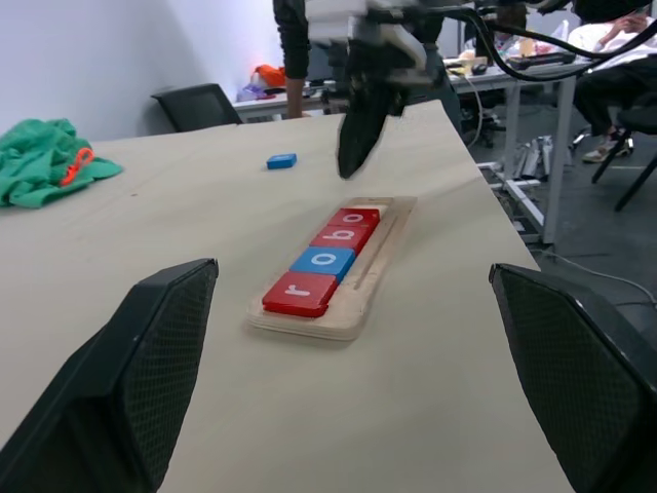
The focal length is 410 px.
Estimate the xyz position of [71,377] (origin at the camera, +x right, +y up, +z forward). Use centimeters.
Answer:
(-3.7, -1.8, 5.7)

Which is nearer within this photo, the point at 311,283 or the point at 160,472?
the point at 160,472

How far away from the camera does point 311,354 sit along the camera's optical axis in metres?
0.174

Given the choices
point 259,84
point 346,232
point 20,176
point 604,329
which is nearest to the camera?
point 604,329

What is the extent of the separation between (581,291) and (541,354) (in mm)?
15

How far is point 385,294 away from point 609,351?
0.150 meters

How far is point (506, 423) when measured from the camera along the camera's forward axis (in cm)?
10.6

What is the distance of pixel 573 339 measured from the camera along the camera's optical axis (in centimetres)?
6.9

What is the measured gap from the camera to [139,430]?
0.198 feet

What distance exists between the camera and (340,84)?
0.292 m

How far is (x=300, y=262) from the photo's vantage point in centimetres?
22.7

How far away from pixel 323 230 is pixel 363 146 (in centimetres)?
8.4

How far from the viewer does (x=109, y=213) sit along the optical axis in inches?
16.27

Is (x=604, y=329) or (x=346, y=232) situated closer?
(x=604, y=329)

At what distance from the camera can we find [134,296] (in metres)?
0.072

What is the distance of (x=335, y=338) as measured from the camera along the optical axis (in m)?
0.182

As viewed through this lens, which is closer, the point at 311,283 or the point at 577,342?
the point at 577,342

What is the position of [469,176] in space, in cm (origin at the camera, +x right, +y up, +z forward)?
(11.4, 5.8, 32.2)

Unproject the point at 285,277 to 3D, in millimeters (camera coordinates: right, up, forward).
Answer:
(-22, -15, 213)

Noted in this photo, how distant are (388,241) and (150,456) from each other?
0.202 m

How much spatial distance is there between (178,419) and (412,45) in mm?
263

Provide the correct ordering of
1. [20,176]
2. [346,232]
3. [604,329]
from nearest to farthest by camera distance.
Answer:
1. [604,329]
2. [346,232]
3. [20,176]

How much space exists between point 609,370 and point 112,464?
0.248ft
